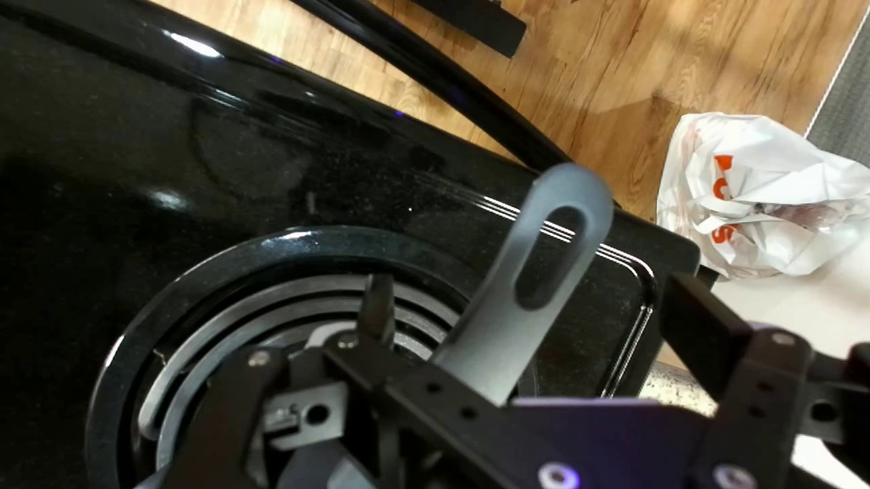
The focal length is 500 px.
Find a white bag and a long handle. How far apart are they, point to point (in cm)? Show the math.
White bag: at (765, 197), depth ~ 101.6 cm
Long handle: at (484, 352), depth ~ 16.9 cm
Gap across the image ~ 66.5 cm
Depth gap = 101.6 - 16.9 = 84.7 cm
Straight-line distance = sqrt(gap across the image**2 + depth gap**2) = sqrt(66.5**2 + 84.7**2) = 107.7 cm
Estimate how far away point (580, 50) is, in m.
1.210
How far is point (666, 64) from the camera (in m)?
1.277
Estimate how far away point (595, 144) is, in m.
1.280
